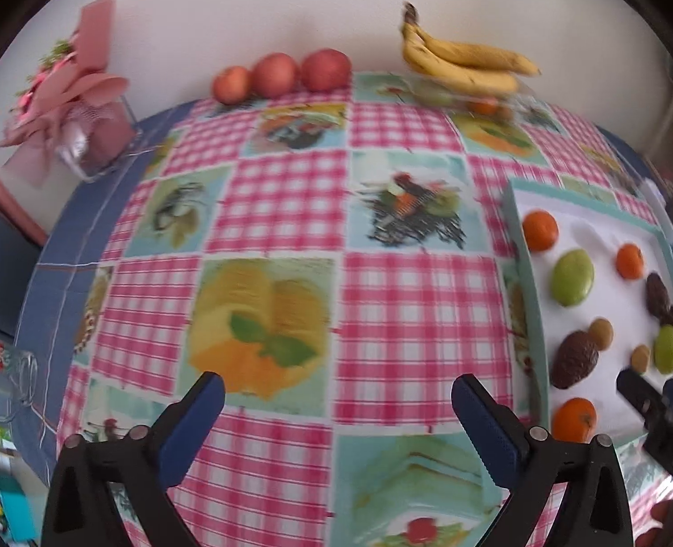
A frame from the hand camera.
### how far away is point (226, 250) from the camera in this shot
22.1 centimetres.

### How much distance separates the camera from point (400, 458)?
13.6 centimetres.

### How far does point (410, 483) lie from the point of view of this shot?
12.6 centimetres.

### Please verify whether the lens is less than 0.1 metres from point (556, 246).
No.

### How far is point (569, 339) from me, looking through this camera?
13.4 centimetres.

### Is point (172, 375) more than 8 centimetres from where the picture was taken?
Yes.

